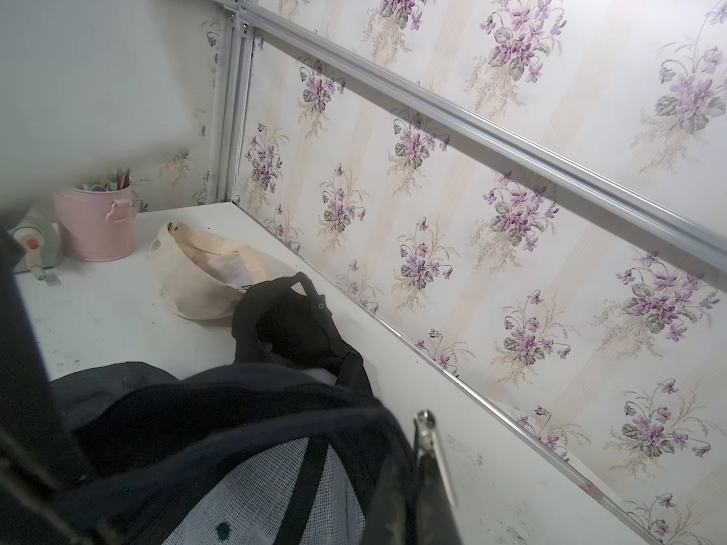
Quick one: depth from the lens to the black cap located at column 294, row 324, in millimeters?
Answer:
527 millimeters
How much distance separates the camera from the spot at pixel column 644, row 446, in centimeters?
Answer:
48.4 centimeters
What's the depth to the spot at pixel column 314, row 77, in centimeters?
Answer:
69.4 centimeters
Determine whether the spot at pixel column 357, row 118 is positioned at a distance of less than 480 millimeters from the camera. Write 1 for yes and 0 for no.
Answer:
0
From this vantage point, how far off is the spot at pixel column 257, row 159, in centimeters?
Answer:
84.4 centimeters
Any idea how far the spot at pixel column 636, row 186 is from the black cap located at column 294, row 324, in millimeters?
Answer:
515 millimeters
